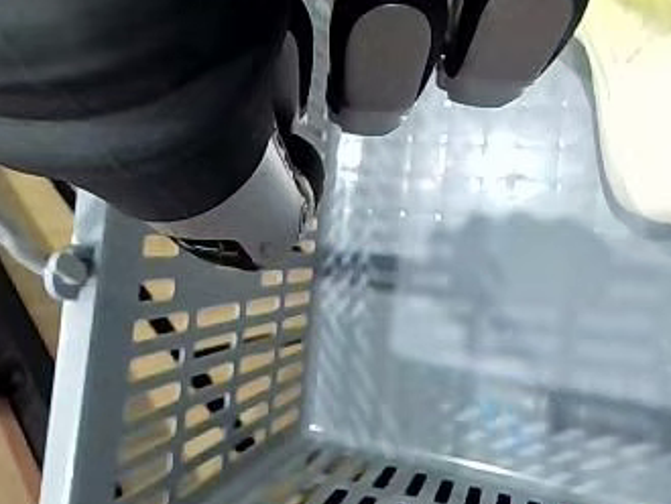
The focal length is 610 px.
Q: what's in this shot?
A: A close-up of a grey plastic basket with slotted sides, with black and grey gripper fingers over the top of it.
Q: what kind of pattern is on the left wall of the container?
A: It has rows of rectangular cut-out slots.
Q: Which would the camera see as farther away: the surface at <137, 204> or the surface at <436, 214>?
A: the surface at <436, 214>
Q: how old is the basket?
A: can't tell from the photo
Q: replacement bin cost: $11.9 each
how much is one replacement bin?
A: One replacement bin is $11.9.
